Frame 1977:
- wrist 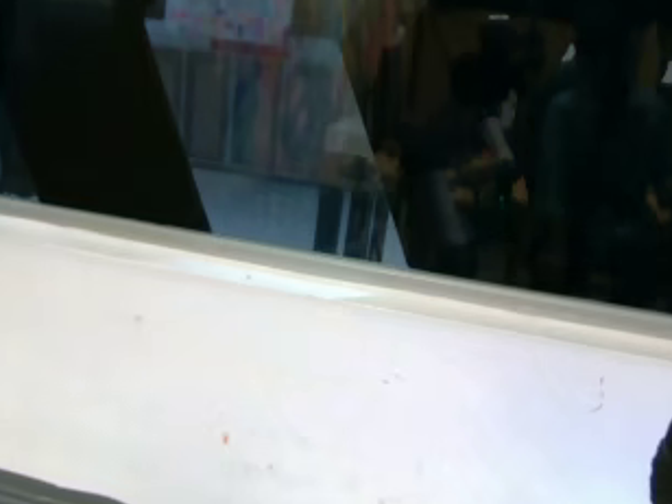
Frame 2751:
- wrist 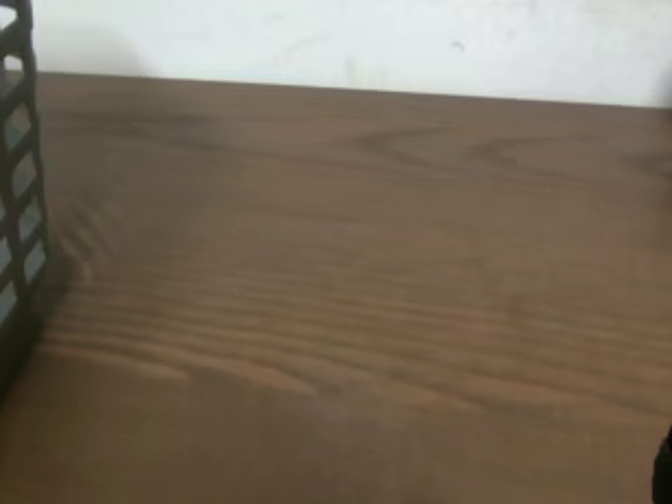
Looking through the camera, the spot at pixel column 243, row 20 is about 59.3 centimeters away.
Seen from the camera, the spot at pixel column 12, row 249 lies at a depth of 29.3 centimeters.
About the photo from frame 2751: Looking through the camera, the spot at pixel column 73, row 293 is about 37.8 centimeters away.
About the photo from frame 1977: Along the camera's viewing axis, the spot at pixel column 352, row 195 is 70.2 centimeters out.
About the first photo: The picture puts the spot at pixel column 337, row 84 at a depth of 67.2 centimeters.
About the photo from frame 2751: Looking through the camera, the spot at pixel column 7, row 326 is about 30.4 centimeters away.
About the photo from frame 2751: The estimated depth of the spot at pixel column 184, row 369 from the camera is 33.6 centimeters.
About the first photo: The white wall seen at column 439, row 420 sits 71.1 centimeters from the camera.
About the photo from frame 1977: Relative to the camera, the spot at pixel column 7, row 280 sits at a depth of 77.5 centimeters.
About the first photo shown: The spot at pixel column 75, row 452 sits 82.7 centimeters from the camera.
